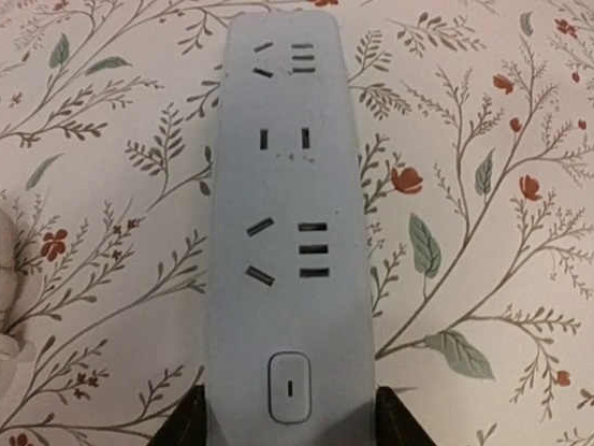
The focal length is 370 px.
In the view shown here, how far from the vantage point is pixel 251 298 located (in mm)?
91

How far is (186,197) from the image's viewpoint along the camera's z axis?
0.13 metres

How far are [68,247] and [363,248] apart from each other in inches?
4.48

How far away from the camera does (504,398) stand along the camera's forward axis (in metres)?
0.10

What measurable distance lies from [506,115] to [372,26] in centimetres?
7.9

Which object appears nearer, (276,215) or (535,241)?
(276,215)

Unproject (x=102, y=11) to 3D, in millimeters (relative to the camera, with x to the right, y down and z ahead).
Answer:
(-120, -131, 179)

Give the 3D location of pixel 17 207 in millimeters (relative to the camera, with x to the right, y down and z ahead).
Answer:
(-127, -6, 133)

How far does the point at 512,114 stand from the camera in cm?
14.6

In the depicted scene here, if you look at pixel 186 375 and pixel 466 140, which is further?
pixel 466 140

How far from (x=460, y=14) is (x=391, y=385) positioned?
0.19 m

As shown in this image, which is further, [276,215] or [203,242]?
[203,242]

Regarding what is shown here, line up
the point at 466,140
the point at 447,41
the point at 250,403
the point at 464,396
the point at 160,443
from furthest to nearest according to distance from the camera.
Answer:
the point at 447,41, the point at 466,140, the point at 464,396, the point at 250,403, the point at 160,443

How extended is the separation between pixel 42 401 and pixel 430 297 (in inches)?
5.91

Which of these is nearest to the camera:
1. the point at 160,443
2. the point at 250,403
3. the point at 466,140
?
the point at 160,443

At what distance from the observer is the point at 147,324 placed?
0.385 feet

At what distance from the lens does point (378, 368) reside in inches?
4.39

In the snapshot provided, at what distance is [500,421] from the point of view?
0.336ft

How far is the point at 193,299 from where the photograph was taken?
0.394 feet

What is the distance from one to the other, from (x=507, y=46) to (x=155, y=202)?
194 mm

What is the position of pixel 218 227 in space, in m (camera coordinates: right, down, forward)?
(-0.021, 0.001, 0.097)

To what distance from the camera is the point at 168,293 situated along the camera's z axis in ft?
0.40

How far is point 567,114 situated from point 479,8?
82mm
